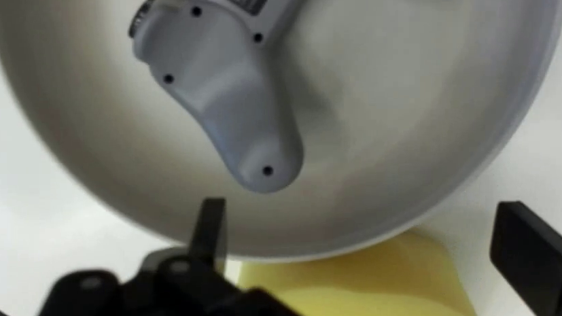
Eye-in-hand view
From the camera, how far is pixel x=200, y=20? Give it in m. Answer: Approximately 0.201 meters.
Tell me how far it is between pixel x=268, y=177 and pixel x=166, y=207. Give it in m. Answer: Looks like 0.062 meters.
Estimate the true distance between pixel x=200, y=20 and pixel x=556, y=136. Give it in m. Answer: ~0.187 meters
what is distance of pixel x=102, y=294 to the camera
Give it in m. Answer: I'd say 0.102 meters.
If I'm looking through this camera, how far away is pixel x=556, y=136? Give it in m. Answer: Approximately 0.257 meters.
